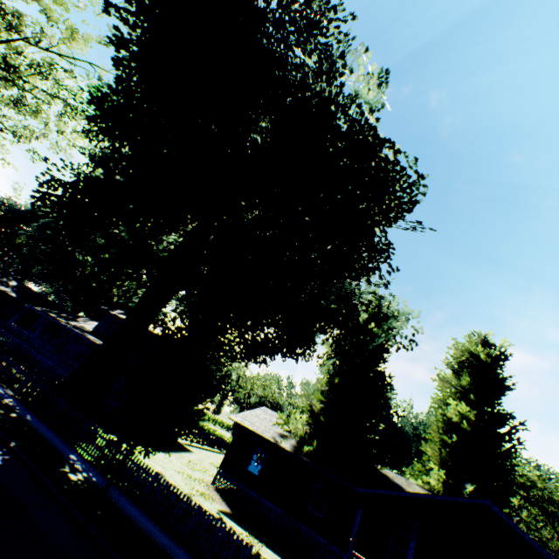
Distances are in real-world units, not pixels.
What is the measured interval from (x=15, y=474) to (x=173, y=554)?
587 cm

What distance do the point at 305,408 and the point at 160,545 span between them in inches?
647

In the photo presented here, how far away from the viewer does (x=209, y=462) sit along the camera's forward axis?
2788 cm

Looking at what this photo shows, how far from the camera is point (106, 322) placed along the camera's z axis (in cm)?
3459

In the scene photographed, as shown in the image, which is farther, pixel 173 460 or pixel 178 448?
pixel 178 448

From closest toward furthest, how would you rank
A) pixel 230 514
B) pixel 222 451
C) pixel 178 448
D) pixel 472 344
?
pixel 230 514
pixel 178 448
pixel 472 344
pixel 222 451

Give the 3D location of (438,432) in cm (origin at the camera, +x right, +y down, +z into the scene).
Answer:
(1696, 1631, 2973)

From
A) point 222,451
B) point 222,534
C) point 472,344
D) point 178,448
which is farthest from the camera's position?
point 222,451

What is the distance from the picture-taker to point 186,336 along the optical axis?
11.4 m

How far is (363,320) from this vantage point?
27.1 meters

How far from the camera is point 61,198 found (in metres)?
19.1

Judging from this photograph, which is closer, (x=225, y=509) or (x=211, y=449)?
(x=225, y=509)

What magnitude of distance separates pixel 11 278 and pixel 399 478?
186 ft

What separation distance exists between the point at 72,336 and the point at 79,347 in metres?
2.36

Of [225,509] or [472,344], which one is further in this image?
[472,344]

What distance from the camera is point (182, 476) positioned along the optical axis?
742 inches

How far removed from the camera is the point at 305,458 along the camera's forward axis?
63.4ft

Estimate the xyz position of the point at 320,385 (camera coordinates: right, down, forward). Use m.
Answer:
(3.90, 10.19, 26.83)

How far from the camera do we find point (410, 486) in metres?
21.1

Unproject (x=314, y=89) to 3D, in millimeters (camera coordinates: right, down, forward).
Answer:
(2043, -10971, 16141)

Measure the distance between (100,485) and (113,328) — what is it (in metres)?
25.5

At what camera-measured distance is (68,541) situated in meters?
7.62

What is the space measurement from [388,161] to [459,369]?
27083 mm
